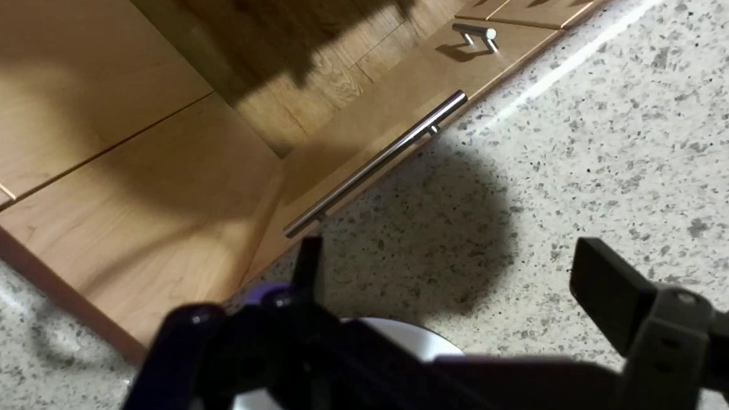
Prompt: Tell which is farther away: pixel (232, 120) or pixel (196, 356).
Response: pixel (232, 120)

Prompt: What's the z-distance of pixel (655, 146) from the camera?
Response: 31.3 centimeters

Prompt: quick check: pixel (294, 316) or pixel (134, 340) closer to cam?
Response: pixel (294, 316)

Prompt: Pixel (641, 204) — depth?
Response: 33.0 centimeters

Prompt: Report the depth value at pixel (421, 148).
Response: 32.2 centimeters

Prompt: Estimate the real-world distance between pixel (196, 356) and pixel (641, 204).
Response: 33.2 centimeters

